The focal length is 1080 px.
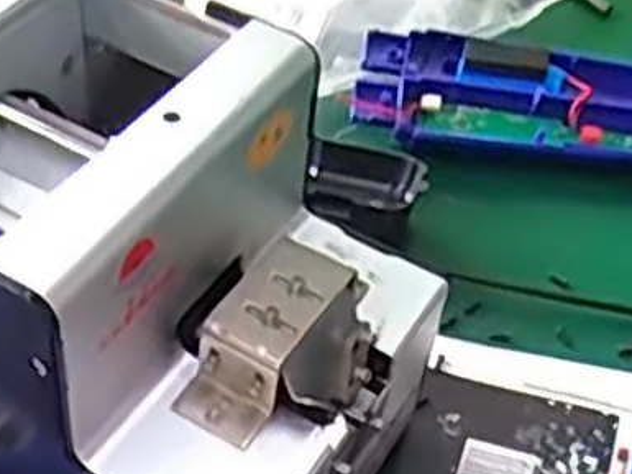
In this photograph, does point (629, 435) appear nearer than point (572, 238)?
Yes

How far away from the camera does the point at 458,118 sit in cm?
51.6

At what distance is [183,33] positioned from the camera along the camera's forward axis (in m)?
0.338

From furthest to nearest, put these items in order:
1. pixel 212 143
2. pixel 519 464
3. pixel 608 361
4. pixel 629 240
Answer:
pixel 629 240 > pixel 608 361 > pixel 519 464 > pixel 212 143

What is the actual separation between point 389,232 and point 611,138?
0.428 ft

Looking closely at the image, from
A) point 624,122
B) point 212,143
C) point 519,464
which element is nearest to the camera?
point 212,143

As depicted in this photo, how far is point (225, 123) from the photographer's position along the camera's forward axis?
0.309 metres

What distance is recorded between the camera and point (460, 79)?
1.733 ft

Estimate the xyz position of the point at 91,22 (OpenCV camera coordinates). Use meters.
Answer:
(-0.073, -0.070, 0.352)

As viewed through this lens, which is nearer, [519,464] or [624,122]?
[519,464]

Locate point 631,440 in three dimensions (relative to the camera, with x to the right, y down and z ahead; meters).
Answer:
(0.114, 0.074, 0.397)

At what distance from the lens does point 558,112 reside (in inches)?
20.37

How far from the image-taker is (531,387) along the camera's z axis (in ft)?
1.366

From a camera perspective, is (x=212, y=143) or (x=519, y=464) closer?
(x=212, y=143)

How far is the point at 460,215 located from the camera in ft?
1.564

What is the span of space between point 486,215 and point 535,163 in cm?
4.3

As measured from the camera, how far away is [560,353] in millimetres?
432

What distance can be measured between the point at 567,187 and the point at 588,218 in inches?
0.79

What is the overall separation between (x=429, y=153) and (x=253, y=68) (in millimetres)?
192

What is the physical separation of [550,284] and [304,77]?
6.97 inches

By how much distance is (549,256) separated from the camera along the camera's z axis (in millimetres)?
466

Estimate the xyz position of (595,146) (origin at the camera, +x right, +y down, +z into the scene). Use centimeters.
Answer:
(12.7, -4.1, 50.4)

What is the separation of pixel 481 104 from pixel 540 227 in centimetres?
7.6
